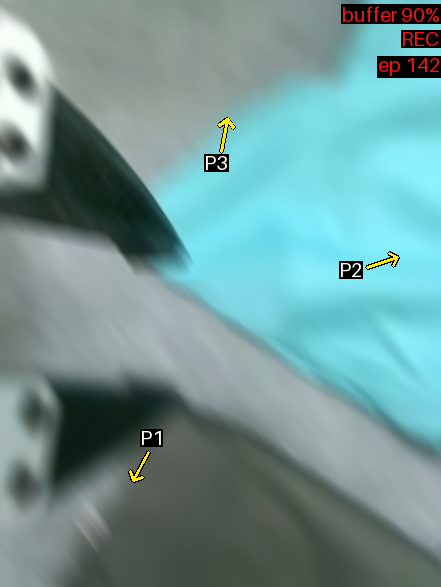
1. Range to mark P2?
19.1 centimetres
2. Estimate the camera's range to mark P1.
20.7 centimetres
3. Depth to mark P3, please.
21.3 centimetres
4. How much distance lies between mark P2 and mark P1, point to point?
16.5 centimetres
